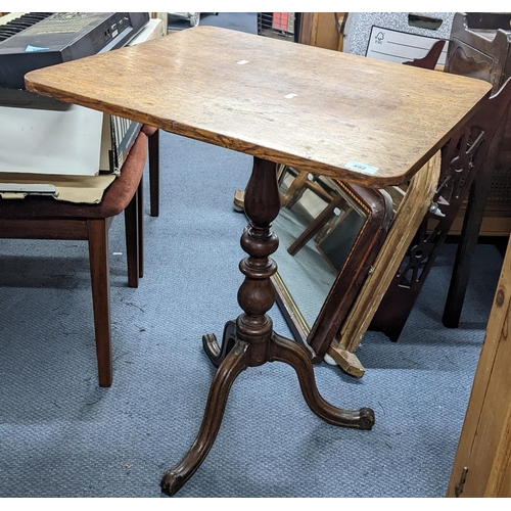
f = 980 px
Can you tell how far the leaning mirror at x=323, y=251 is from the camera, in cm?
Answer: Estimated at 258.9 cm.
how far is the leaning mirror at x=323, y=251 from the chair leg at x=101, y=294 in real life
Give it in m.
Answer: Roughly 0.662 m.
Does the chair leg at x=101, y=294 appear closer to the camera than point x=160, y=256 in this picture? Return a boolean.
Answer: True
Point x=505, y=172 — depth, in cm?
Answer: The camera is 271.6 cm from point x=505, y=172.
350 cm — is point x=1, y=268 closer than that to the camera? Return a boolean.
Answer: True
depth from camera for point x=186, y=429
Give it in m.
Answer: Point x=186, y=429 sits about 2.208 m away.
